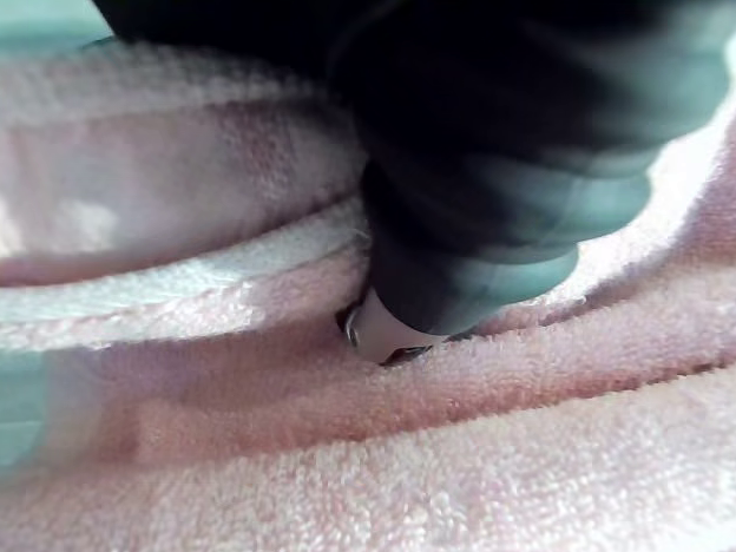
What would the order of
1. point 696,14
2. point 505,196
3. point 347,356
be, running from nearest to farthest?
1. point 696,14
2. point 505,196
3. point 347,356

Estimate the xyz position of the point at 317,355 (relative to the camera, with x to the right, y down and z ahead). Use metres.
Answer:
(-0.015, 0.024, 0.106)

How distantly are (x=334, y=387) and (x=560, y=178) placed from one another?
0.075 metres

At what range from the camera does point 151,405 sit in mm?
118

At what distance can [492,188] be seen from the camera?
73mm

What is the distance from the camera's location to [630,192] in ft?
0.265

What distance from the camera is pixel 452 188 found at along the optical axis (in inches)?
2.92

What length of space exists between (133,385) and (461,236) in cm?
12.2

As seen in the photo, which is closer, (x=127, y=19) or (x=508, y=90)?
(x=508, y=90)

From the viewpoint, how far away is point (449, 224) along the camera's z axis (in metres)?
0.078

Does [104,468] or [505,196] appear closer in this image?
[505,196]

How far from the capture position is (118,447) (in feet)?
0.364

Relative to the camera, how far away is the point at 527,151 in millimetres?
66

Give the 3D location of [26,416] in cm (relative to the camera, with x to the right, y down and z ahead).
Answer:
(-12.6, 5.2, 13.2)

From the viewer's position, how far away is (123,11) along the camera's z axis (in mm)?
108

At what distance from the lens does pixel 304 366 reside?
107 millimetres

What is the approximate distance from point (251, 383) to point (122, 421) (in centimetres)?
4.8

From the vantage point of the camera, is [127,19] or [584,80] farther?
[127,19]

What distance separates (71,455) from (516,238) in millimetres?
164

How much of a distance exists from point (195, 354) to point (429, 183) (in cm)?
10.6

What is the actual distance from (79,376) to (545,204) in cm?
16.1

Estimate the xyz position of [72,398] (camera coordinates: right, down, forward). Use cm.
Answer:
(-10.8, 4.5, 13.2)

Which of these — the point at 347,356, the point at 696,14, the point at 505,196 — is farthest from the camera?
the point at 347,356
